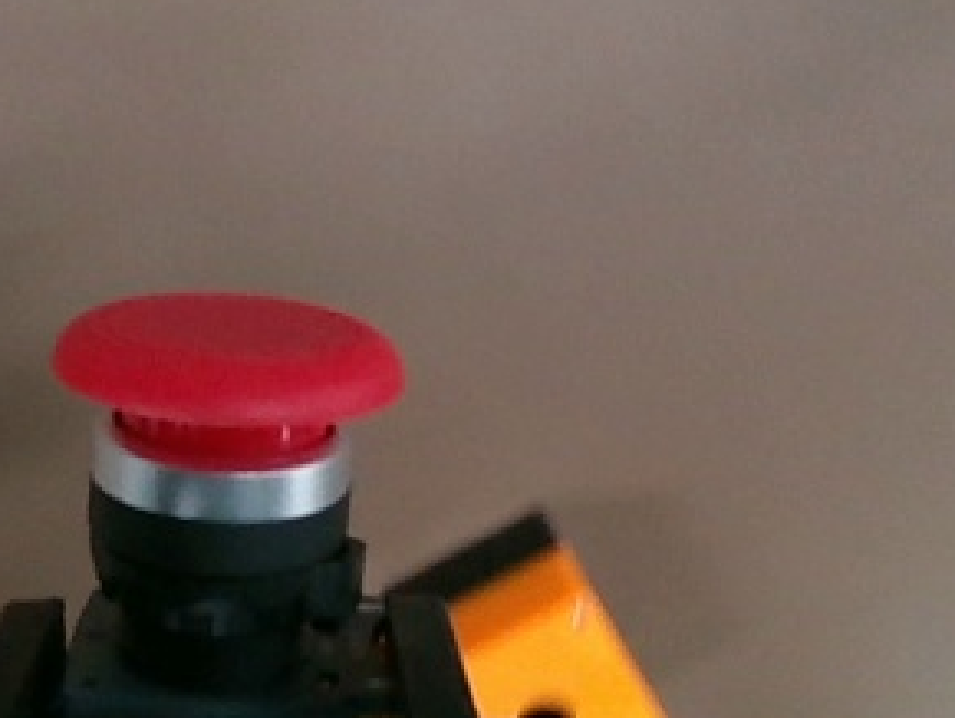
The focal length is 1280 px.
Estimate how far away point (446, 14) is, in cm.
43.1
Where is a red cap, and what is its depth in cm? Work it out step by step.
Pixel: (228, 383)
Edge pixels: (64, 382), (400, 382)
Apparent size = 400 - 64 = 336 px
Real size ~ 3.6 cm
Distance = focal length * real size / apparent size = 1280 * 3.6 / 336 = 13.7 cm
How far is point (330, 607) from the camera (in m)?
0.142
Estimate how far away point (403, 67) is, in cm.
43.4
